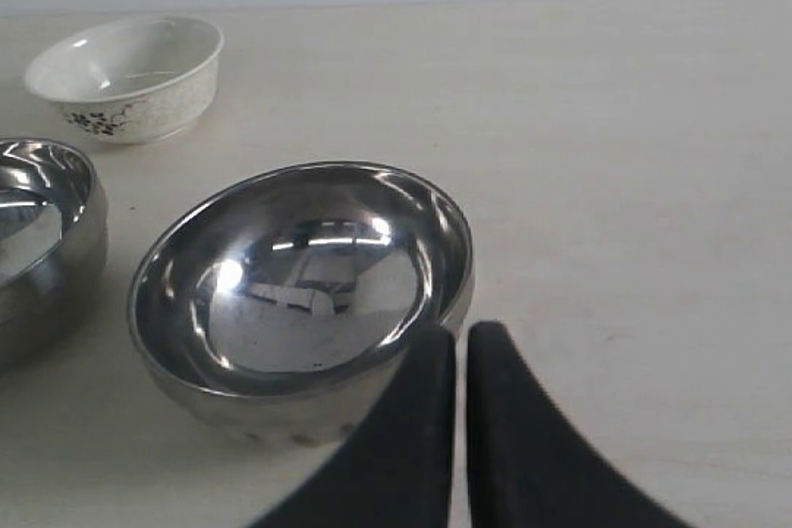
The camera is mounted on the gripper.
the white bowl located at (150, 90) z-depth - 45.2 centimetres
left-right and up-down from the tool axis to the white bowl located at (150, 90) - 19.2 centimetres to the left, 3.3 centimetres down
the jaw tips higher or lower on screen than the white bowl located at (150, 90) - lower
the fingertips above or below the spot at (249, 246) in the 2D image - below
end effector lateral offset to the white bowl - 19.2 centimetres to the left
